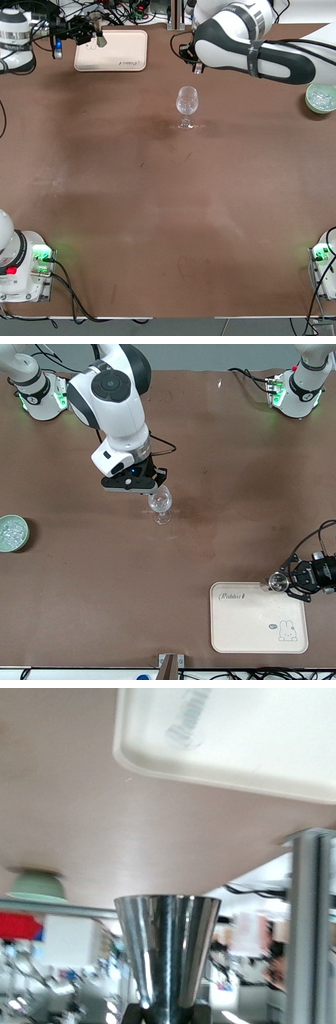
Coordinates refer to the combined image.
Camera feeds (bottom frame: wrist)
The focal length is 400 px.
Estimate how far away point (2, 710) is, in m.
0.276
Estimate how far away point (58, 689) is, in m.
0.250
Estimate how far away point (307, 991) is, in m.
0.443
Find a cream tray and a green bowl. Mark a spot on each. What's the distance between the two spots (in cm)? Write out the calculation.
Cream tray: at (323, 722), depth: about 26.1 cm
Green bowl: at (38, 885), depth: about 89.8 cm
Gap in the image plane: about 44.5 cm
Depth gap = 89.8 - 26.1 = 63.7 cm
Distance = sqrt(gap in the image plane^2 + depth gap^2) = sqrt(44.5^2 + 63.7^2) = 77.7 cm
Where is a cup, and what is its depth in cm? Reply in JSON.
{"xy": [166, 938], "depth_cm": 13.6}
